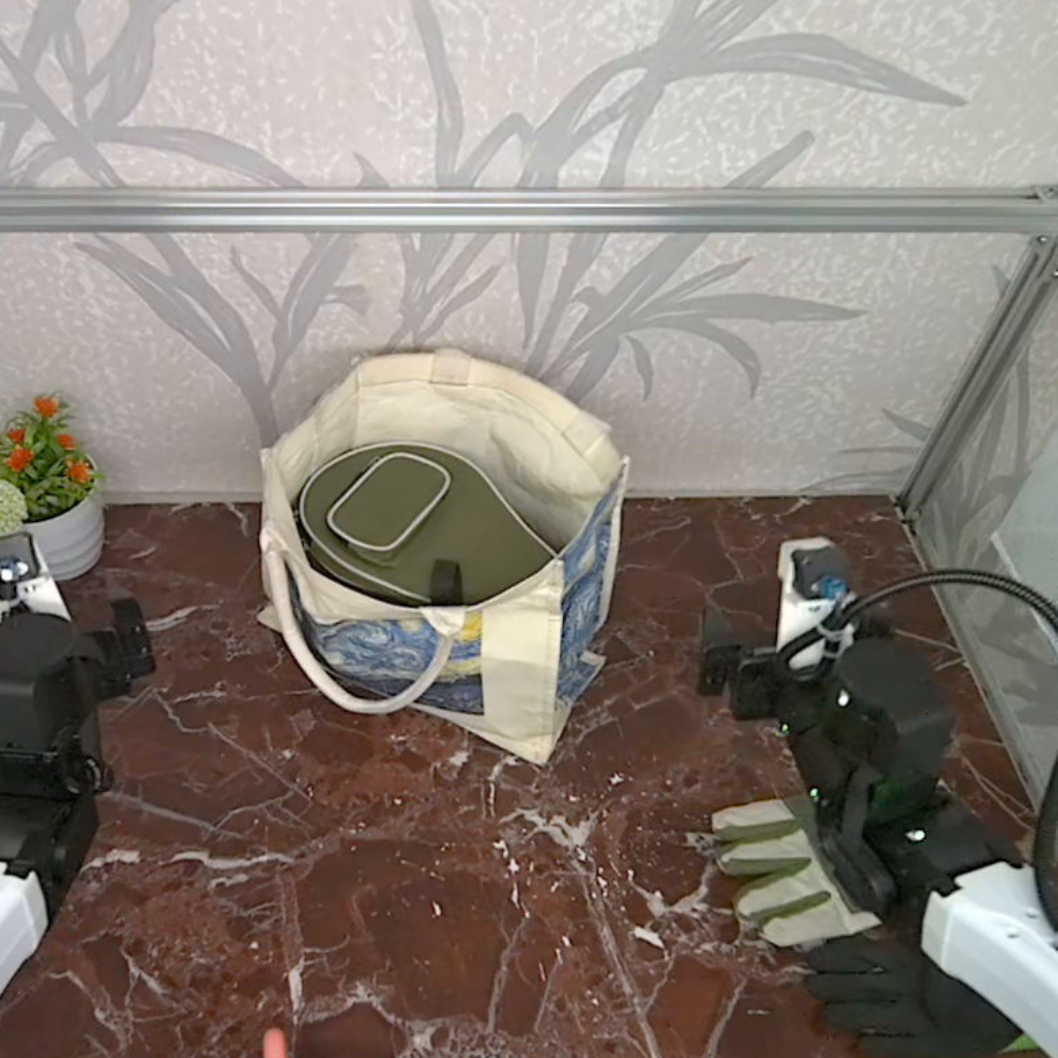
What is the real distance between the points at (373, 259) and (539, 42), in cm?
25.6
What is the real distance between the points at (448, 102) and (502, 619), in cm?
47.2
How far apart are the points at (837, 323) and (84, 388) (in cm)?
84.6
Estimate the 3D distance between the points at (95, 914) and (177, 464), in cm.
56.1
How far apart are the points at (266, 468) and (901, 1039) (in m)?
0.722
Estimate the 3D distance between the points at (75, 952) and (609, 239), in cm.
85.3
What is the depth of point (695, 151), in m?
0.947
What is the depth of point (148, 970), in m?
0.875
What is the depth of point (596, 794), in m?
0.982
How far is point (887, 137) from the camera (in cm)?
93.8
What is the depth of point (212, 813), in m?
0.969
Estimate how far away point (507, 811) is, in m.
0.973
